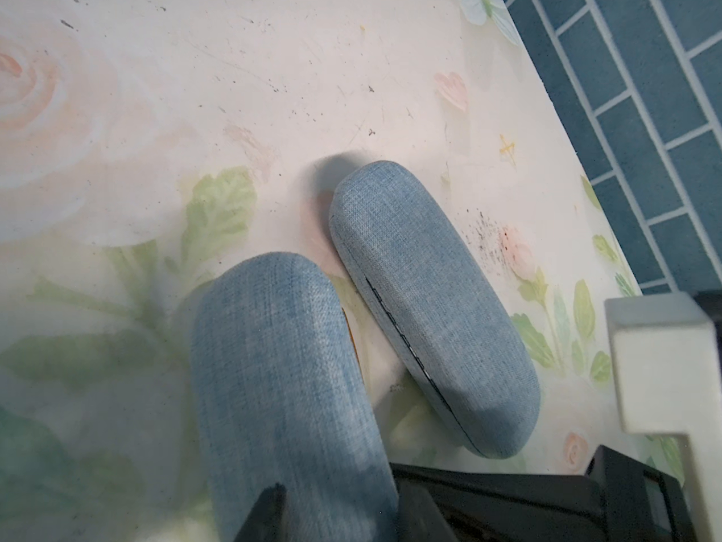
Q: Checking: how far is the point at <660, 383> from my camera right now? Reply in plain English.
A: Seen from the camera, the point at <660, 383> lies at a depth of 9.2 cm.
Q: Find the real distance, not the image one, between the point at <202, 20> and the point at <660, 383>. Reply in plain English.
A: The distance of the point at <202, 20> from the point at <660, 383> is about 23.3 cm.
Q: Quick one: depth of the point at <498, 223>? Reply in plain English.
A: The point at <498, 223> is at a depth of 29.6 cm.
